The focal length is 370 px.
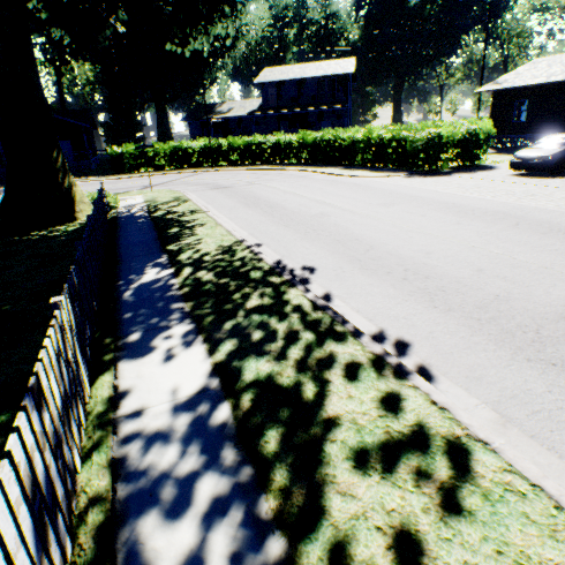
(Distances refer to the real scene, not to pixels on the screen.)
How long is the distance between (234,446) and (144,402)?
125 centimetres

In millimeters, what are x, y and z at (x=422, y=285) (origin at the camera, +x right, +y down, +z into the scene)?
(2517, 28, 6822)

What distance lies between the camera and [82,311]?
489 cm

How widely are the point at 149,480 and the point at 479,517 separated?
8.50 ft

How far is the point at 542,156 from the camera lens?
16419mm

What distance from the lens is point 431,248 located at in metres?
8.59

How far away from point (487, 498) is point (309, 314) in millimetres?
3238

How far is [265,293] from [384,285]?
2203mm

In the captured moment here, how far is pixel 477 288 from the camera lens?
6565 mm

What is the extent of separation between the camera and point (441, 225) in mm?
10284

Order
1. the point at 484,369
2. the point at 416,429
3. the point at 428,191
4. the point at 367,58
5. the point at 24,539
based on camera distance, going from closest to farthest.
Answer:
the point at 24,539 → the point at 416,429 → the point at 484,369 → the point at 428,191 → the point at 367,58

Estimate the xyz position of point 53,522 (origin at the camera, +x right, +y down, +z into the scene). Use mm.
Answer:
(-1548, 1611, 2536)

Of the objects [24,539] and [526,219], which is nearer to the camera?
[24,539]

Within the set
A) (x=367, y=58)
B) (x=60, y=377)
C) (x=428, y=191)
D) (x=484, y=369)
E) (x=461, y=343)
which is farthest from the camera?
(x=367, y=58)

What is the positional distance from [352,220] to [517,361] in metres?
7.30

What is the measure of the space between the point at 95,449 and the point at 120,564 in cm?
118

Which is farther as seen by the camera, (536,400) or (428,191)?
(428,191)

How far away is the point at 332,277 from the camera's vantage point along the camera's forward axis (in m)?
7.41

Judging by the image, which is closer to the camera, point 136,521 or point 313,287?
point 136,521

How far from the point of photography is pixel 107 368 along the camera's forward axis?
474cm

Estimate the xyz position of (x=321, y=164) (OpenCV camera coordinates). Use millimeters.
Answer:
(2809, -8786, 26844)

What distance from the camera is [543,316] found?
562 centimetres

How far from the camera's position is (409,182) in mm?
17079
